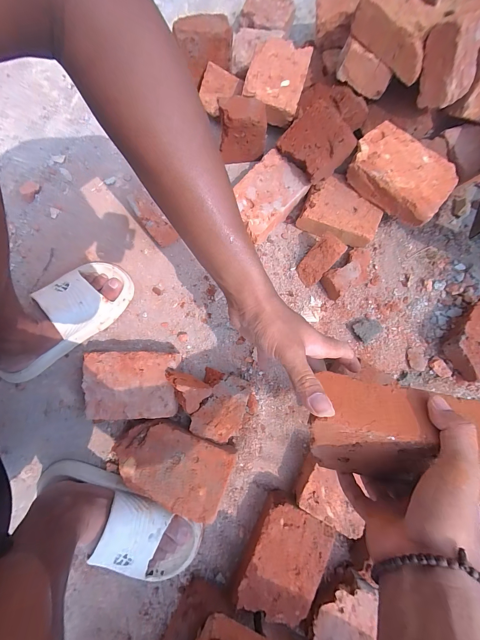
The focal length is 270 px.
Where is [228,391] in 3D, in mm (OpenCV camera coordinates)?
(-18, 115, 441)

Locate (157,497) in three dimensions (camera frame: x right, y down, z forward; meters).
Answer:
(-0.121, 0.262, 0.403)

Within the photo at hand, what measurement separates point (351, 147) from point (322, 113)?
0.07 meters

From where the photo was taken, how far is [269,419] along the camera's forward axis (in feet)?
1.57

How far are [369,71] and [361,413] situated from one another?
0.57 metres

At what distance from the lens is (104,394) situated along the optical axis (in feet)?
1.45

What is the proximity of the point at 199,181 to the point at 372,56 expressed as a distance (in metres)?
0.48

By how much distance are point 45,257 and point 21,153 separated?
24.0 cm

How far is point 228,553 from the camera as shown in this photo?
1.430 feet

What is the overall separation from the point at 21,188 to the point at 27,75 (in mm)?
276

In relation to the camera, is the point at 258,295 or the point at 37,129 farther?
the point at 37,129

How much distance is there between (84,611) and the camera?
41.8 centimetres

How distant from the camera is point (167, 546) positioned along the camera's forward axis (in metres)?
0.41

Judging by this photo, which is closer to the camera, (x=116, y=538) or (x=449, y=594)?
(x=449, y=594)

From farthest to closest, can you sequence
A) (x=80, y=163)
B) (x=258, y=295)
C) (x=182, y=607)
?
(x=80, y=163)
(x=182, y=607)
(x=258, y=295)

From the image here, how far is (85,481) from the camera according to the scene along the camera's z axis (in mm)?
436

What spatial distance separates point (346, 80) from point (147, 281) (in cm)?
51.9

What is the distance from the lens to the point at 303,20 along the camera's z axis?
0.67 metres

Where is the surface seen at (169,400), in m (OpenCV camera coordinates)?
(-0.114, 0.130, 0.441)

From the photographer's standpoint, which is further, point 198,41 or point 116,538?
point 198,41

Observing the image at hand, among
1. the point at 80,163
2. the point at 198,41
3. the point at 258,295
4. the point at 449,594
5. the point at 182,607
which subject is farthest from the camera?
the point at 80,163

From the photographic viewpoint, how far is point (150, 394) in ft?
1.44

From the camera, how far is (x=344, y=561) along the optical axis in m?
0.43
